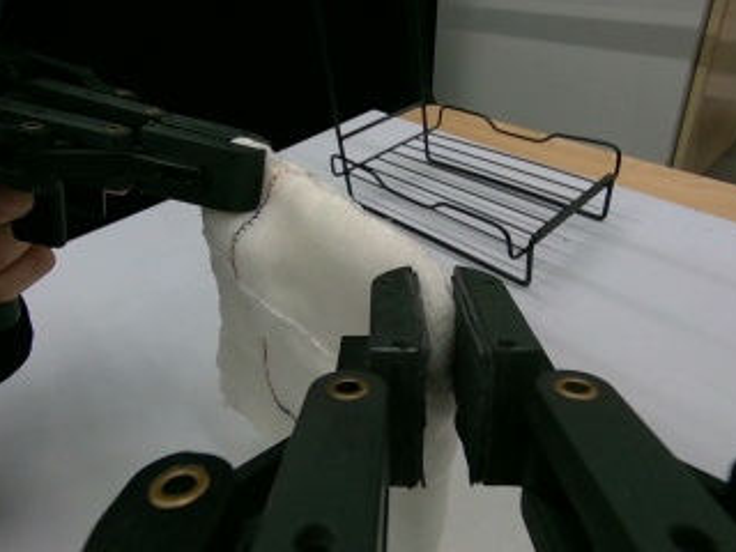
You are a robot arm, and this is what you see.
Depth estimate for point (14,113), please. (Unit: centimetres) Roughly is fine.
16 centimetres
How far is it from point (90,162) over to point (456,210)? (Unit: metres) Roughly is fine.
0.32 metres
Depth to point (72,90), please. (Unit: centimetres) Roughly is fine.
19 centimetres
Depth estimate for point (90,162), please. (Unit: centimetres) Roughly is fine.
16 centimetres
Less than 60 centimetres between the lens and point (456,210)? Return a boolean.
true
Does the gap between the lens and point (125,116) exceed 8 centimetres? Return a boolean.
true
